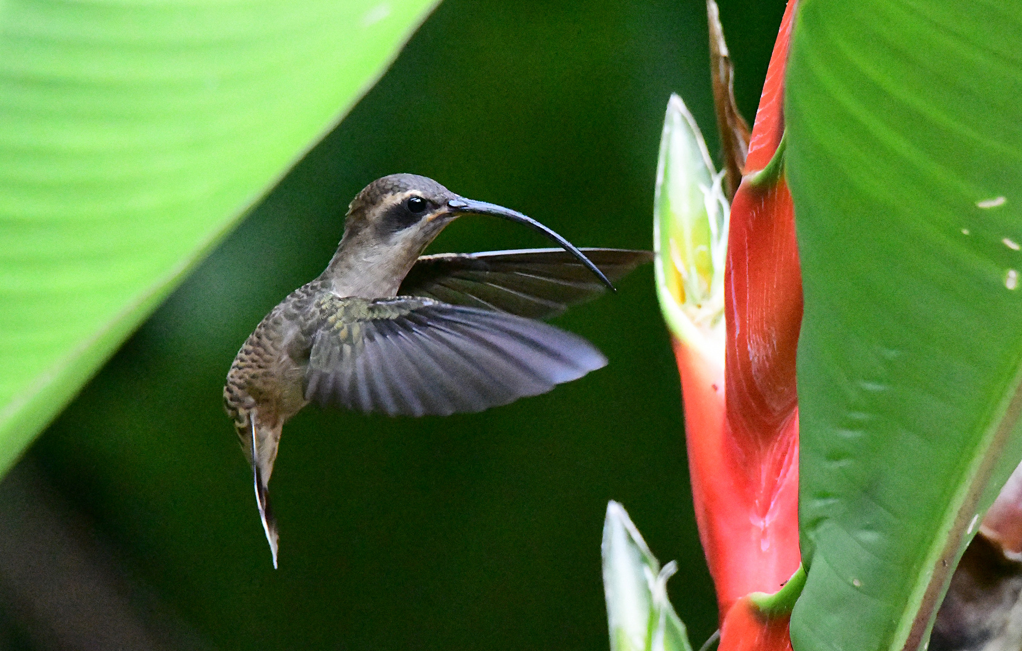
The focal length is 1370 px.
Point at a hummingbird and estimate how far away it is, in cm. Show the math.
Location: (414, 324)
Endpoints: (224, 395), (650, 254)
Apparent size = sqrt((650 - 224)**2 + (395 - 254)**2) = 449 px
True size ~ 9.4 cm
Depth = focal length * true size / apparent size = 1370 * 9.4 / 449 = 28.7 cm
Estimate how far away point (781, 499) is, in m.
0.23
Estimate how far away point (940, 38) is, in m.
0.17
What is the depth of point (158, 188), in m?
0.19
